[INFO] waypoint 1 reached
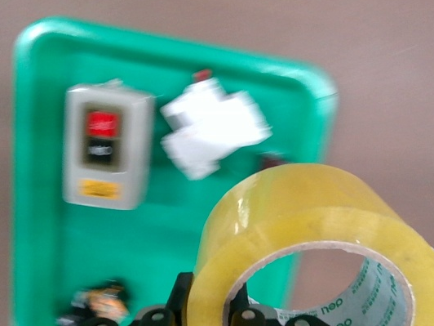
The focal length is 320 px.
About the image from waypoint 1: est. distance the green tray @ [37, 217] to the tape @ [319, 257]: 285 mm
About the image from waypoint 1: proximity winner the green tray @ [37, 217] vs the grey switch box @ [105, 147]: the grey switch box
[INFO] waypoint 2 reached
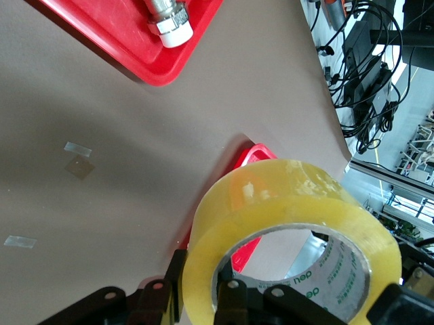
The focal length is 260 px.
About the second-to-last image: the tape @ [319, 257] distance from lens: 336 mm
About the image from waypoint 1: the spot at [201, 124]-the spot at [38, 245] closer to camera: the spot at [201, 124]
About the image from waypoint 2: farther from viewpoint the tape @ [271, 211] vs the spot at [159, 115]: the spot at [159, 115]
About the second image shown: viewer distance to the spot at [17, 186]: 296 mm
